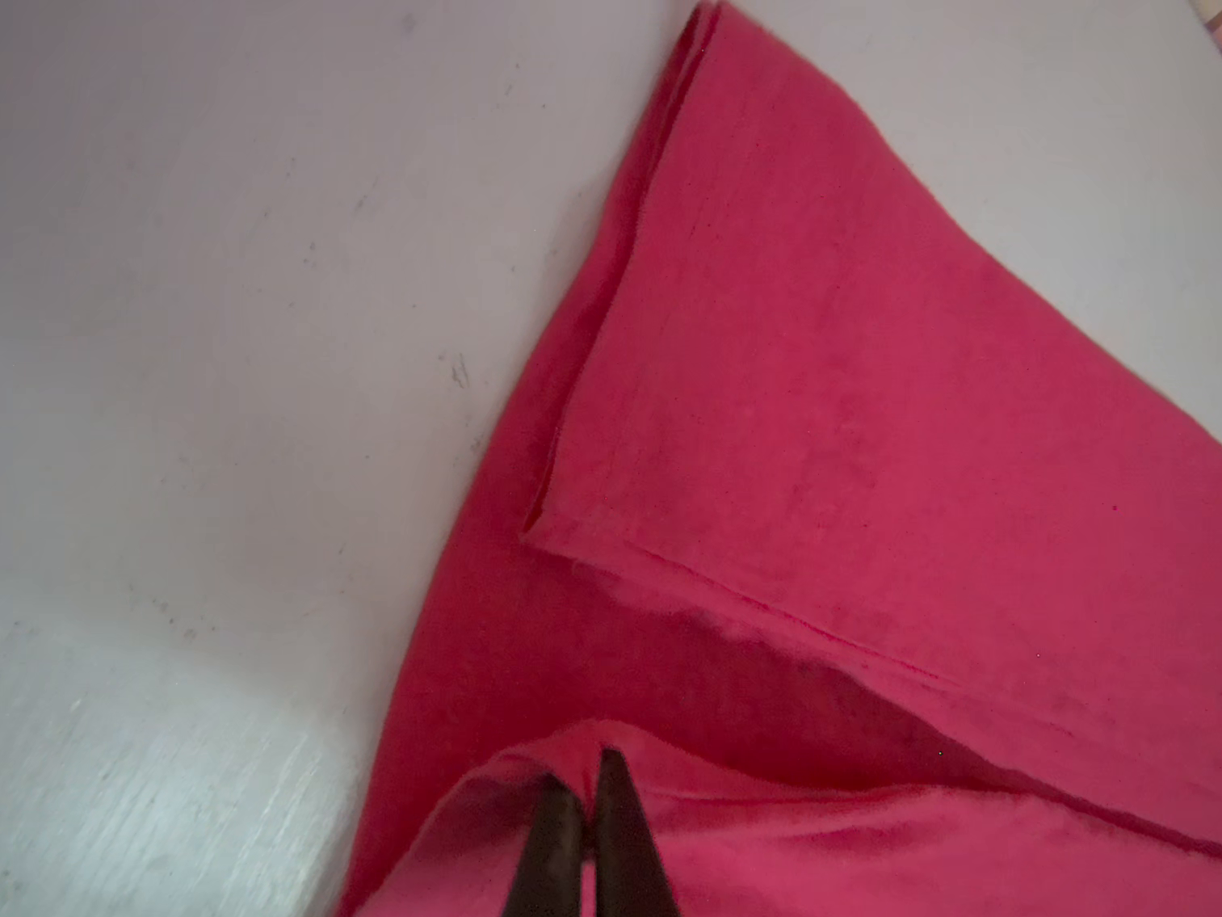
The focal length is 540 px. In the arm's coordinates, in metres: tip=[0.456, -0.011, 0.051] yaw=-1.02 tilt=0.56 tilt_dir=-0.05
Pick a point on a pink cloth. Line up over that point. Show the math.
Pink cloth: pixel (848, 536)
Where the gripper would land: (529, 707)
Error right in the picture: about 0.085 m
Error up in the picture: about 0.035 m
Picture right, in the arm's axes = (cos(yaw), sin(yaw)) = (cos(-1.02), sin(-1.02)) = (0.523, -0.852)
Picture up, in the arm's axes = (-sin(yaw), cos(yaw)) = (0.852, 0.523)
Move = error right * picture right + error up * picture up = 0.085 * (0.523, -0.852) + 0.035 * (0.852, 0.523) = (0.074, -0.054) m
Goal = tip + move = (0.456, -0.011) + (0.074, -0.054) = (0.530, -0.065) m
Distance to move = sqrt(0.074^2 + (-0.054)^2) = 0.092 m
Lined up before moving (within 0.02 m)? 0.092 >= 0.02, so no
